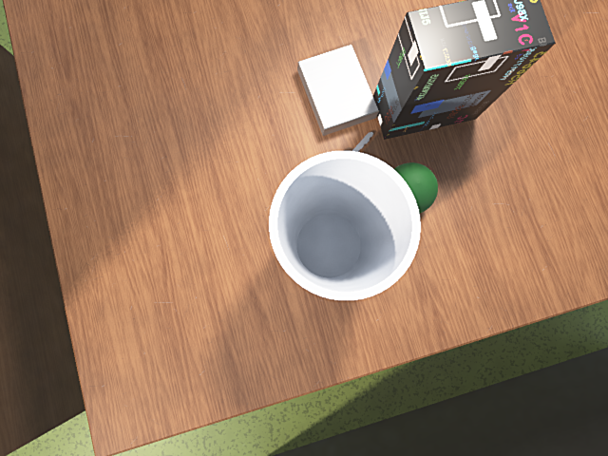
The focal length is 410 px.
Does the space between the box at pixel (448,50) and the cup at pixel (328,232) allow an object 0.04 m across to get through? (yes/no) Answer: Yes.
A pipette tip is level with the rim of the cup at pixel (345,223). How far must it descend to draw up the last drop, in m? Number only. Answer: 0.12
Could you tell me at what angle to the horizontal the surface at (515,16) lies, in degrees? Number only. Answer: 0
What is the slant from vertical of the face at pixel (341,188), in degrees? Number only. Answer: 6
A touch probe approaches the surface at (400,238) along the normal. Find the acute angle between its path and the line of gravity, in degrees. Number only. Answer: 85
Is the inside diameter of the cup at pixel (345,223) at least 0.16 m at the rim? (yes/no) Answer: No.
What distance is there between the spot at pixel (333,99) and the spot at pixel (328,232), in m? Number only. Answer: 0.12
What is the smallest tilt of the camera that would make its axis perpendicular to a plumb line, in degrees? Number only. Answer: 81
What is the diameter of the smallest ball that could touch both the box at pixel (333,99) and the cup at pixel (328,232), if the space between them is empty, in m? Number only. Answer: 0.07
